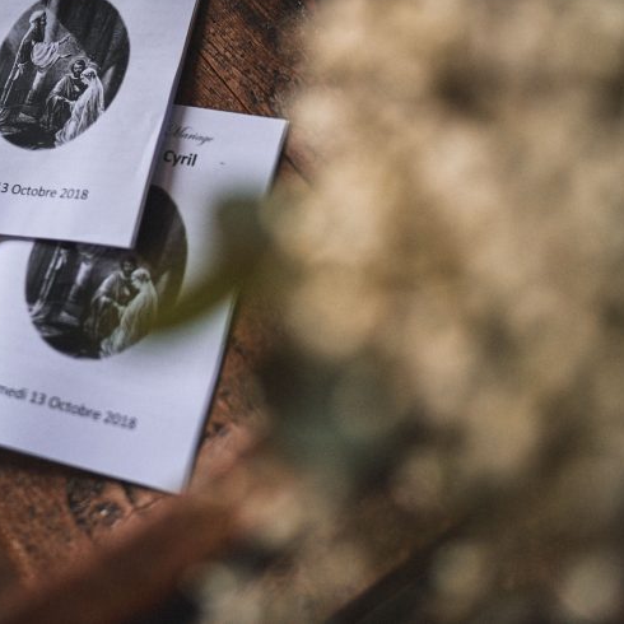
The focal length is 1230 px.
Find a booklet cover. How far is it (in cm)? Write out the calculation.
Pixel: (101, 320)
Endpoints: (21, 450), (261, 117)
Apparent span = √((261 - 21)² + (450 - 117)²) = 410 px
Physical span ≈ 22.4 cm
Distance = focal length × physical span / apparent span = 1230 × 22.4 / 410 = 67.2 cm
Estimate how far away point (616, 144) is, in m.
0.440
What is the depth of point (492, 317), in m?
0.449
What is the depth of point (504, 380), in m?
0.446
